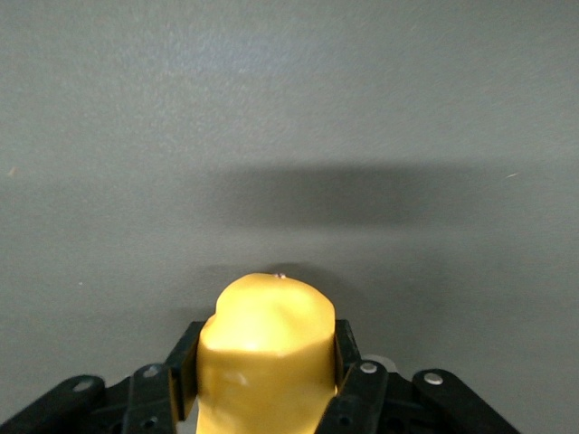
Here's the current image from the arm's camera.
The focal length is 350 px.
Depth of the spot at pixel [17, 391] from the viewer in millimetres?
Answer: ~186 mm
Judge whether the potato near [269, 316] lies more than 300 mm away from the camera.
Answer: no
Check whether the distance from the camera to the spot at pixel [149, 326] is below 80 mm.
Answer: no
